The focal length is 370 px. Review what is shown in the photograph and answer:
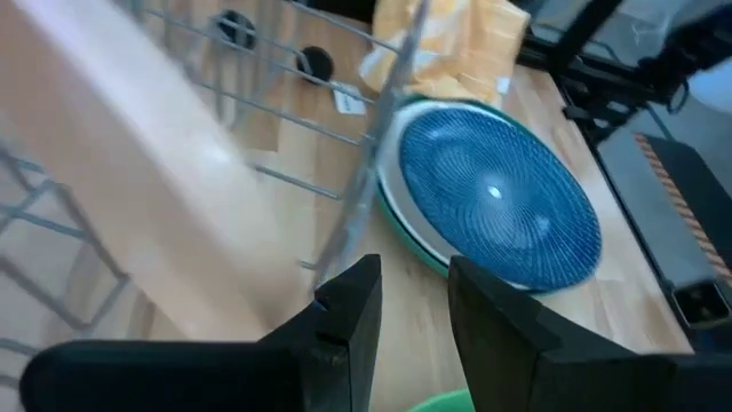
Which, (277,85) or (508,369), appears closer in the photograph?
(508,369)

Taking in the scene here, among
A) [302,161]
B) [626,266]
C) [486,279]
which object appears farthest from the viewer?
[626,266]

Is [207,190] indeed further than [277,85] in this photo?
No

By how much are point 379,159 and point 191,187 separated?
0.919 ft

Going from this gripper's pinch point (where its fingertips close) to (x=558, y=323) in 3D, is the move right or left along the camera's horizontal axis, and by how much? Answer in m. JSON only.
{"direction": "right", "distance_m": 0.024}

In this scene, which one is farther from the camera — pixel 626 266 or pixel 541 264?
pixel 626 266

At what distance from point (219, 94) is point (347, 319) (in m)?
0.350

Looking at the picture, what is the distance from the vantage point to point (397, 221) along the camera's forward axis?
32.2cm

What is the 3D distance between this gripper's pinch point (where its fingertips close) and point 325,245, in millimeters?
215

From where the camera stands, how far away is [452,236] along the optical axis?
30.5 centimetres

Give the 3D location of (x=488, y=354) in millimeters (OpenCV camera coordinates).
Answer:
(24, 29, 74)

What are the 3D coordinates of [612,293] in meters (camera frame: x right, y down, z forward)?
(0.266, 0.091, 0.401)

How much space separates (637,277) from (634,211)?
11.3cm

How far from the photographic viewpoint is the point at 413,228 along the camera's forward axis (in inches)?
12.54

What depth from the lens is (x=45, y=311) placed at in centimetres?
22.9

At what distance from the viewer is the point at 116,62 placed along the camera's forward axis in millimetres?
76

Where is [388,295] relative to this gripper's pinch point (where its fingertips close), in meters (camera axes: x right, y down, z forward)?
(0.006, 0.053, 0.203)

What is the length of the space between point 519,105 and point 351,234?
378 millimetres

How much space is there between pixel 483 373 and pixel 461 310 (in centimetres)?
1.6

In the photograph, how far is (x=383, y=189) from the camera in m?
0.338

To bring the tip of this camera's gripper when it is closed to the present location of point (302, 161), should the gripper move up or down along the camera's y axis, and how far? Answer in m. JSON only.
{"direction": "up", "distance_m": 0.065}

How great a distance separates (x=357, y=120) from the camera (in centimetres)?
41.6

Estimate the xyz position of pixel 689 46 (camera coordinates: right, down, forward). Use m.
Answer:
(0.584, -0.298, 0.670)

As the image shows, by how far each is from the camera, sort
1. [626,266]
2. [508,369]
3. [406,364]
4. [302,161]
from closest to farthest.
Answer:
1. [508,369]
2. [406,364]
3. [302,161]
4. [626,266]

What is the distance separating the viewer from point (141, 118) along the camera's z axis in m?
0.077

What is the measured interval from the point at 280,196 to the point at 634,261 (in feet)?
1.380

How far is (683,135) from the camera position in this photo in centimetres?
215.4
